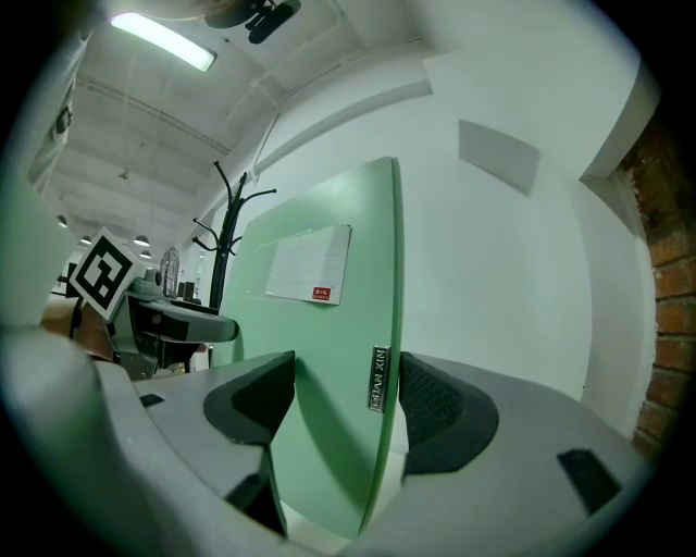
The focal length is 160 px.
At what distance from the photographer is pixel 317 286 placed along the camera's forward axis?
10.7cm

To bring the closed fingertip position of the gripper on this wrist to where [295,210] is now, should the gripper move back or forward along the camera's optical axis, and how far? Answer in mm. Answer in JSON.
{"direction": "forward", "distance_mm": 25}

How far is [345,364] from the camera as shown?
8.5 cm

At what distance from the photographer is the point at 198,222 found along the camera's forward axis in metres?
0.579

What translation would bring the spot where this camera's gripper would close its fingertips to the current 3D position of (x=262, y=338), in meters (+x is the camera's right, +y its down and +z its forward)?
(-0.061, -0.001, 0.011)

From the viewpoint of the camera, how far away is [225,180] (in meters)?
0.549

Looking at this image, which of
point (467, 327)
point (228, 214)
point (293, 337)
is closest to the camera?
point (293, 337)

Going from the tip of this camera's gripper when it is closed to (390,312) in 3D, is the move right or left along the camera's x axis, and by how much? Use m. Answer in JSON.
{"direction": "right", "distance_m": 0.030}

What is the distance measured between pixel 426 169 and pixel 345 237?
53.6cm

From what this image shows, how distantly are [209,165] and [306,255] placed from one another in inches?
142.53

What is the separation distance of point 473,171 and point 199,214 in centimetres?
325.6

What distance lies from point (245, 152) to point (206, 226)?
1.586m

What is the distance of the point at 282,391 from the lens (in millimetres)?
74

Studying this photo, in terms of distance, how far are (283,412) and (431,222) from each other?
0.497 m

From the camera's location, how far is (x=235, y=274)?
15.6 cm

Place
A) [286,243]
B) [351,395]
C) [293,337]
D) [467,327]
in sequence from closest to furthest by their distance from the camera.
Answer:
[351,395] → [293,337] → [286,243] → [467,327]

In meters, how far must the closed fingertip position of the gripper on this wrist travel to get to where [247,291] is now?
0.100

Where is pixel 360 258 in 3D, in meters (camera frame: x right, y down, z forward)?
(0.008, -0.009, 0.099)

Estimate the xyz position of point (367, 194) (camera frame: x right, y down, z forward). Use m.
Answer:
(0.013, -0.054, 0.105)

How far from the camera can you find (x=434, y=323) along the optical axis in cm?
37.5

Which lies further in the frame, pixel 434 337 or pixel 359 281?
pixel 434 337

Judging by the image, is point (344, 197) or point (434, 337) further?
point (434, 337)

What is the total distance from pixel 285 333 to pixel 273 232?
8.8cm

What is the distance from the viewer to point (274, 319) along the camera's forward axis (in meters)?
0.117

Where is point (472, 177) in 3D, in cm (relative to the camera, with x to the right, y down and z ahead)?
(36.7, -28.2, 37.4)

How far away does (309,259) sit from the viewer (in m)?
0.113

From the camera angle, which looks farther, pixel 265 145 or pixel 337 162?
pixel 265 145
